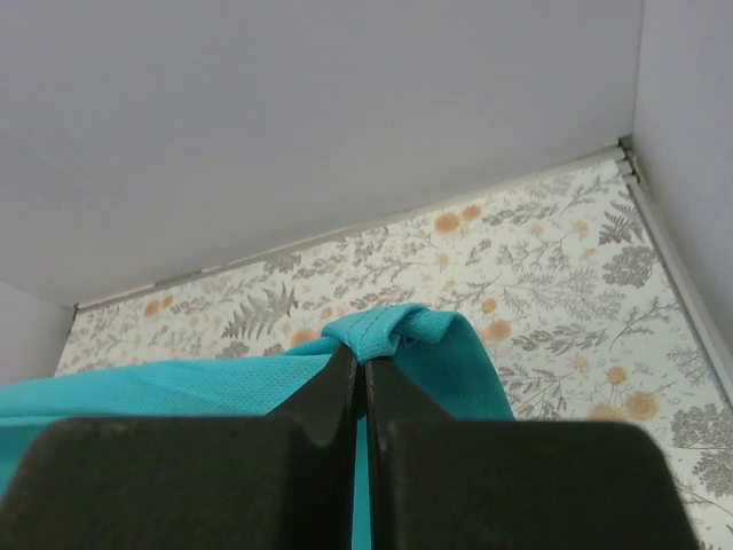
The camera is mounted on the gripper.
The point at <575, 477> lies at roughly three centimetres from the camera.
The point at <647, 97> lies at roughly fifty-five centimetres from the camera.
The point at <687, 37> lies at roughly forty-two centimetres from the camera.
